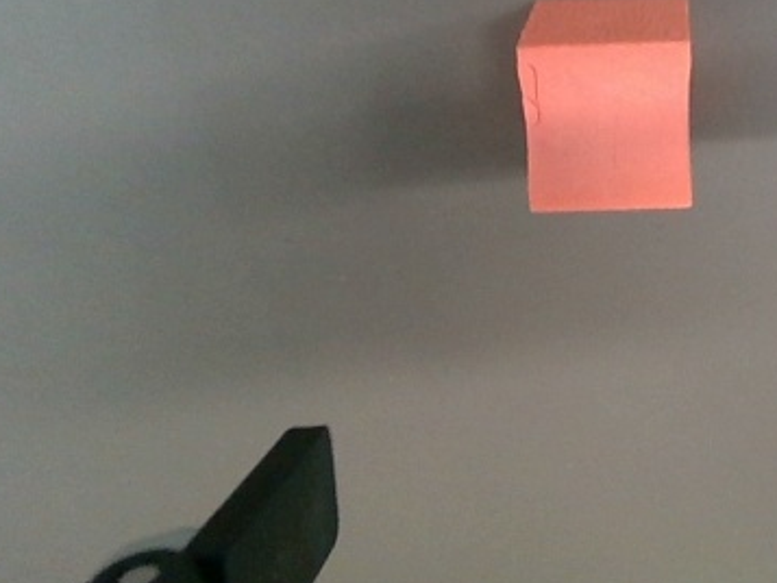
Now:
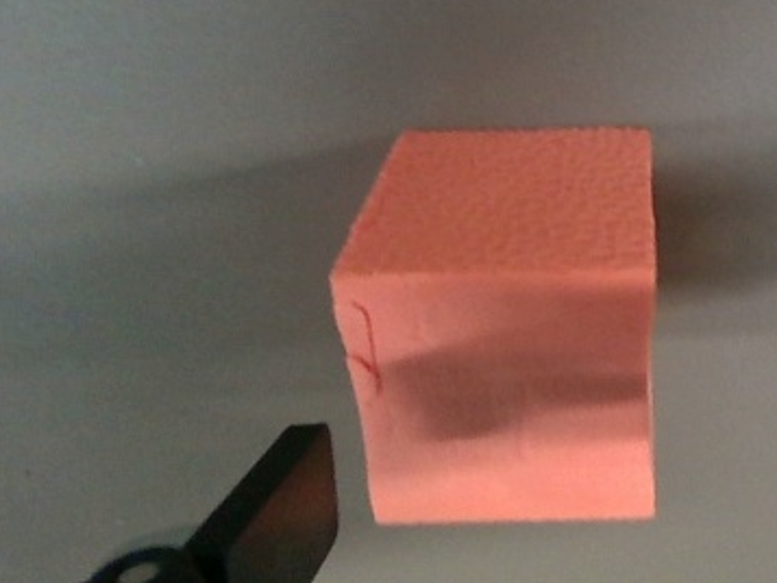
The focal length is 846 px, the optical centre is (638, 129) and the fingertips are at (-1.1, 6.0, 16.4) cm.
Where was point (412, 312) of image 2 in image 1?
[559, 68]
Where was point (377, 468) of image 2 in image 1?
[533, 171]
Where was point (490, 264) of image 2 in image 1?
[602, 42]
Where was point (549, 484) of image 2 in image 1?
[631, 181]
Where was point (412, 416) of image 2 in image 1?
[555, 135]
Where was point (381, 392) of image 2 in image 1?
[540, 120]
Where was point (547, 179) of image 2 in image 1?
[629, 13]
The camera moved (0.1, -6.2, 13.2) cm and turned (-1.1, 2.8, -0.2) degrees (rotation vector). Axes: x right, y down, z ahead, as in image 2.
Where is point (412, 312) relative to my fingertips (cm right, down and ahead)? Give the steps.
Same point in image 1: (559, 68)
Lens distortion: small
With the camera's turn undone = (559, 68) rotated by (1.1, -2.8, 0.2) degrees = (517, 51)
Disparity in y = 51 - 312 = -261 px
Pixels from centre = 51 - 129 = -78 px
Depth = (focal length * move down - pixels from centre * move ahead) / disparity = (846 * (-6.2) - (-78) * 13.2) / (-261) = (-5245.2 - (-1029.6)) / (-261) = -4215.6 / (-261) = 16.2 cm
Right of the camera = (x - centre x) * depth / focal length = (412 - 638) * 16.2 / 846 = -4.3 cm
Down from the camera = (y - centre y) * depth / focal length = (312 - 129) * 16.2 / 846 = 3.5 cm
From the fingertips = (right, down, depth) - fingertips = (-4.3, 3.5, 16.2) - (-1.1, 6.0, 16.4) = (-3.2, -2.5, -0.2) cm
Between the fingers? no
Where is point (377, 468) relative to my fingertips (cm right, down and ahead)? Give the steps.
Same point in image 1: (533, 171)
Lens distortion: small
With the camera's turn undone = (533, 171) rotated by (1.1, -2.8, 0.2) degrees = (491, 155)
Disparity in y = 155 - 468 = -313 px
Pixels from centre = 155 - 129 = 26 px
Depth = (focal length * move down - pixels from centre * move ahead) / disparity = (846 * (-6.2) - 26 * 13.2) / (-313) = (-5245.2 - 343.2) / (-313) = -5588.4 / (-313) = 17.9 cm
Right of the camera = (x - centre x) * depth / focal length = (377 - 638) * 17.9 / 846 = -5.5 cm
Down from the camera = (y - centre y) * depth / focal length = (468 - 129) * 17.9 / 846 = 7.2 cm
From the fingertips = (right, down, depth) - fingertips = (-5.5, 7.2, 17.9) - (-1.1, 6.0, 16.4) = (-4.4, 1.2, 1.5) cm
Between the fingers? maybe
